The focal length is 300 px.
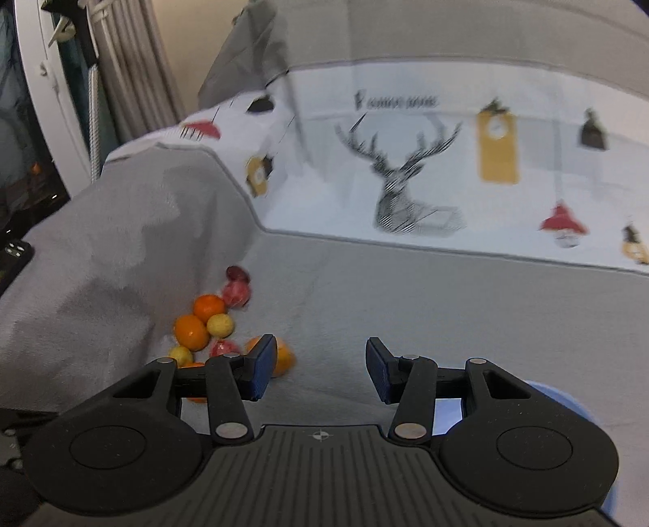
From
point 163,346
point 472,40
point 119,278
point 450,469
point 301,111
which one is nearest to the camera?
point 450,469

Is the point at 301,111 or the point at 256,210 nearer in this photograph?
the point at 256,210

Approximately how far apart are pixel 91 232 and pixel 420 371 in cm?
28.8

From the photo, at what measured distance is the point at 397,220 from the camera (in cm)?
39.7

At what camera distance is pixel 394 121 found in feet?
1.355

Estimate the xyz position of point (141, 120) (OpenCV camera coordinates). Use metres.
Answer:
(-0.494, -0.411, 0.648)

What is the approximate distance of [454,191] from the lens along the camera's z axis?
0.389m

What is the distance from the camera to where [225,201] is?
0.358m

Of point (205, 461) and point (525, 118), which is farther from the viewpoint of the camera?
point (525, 118)

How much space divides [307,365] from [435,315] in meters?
0.130

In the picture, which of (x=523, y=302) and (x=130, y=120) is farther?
(x=130, y=120)

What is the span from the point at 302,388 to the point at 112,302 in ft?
0.615

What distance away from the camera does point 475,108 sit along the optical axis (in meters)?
0.358

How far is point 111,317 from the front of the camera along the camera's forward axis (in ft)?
0.742

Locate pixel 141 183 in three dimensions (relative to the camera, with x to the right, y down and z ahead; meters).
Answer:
(-0.195, -0.095, 0.277)

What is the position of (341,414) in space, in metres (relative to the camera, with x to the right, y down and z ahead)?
(0.015, 0.113, 0.221)

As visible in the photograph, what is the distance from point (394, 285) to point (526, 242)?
0.189m

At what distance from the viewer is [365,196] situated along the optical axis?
437 millimetres

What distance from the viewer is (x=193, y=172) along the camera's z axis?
1.043 ft

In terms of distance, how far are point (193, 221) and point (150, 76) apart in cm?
70.2

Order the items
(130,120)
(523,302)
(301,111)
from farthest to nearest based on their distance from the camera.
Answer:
1. (130,120)
2. (301,111)
3. (523,302)

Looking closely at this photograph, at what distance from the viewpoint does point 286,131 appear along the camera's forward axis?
0.464 meters

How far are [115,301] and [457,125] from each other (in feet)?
1.571
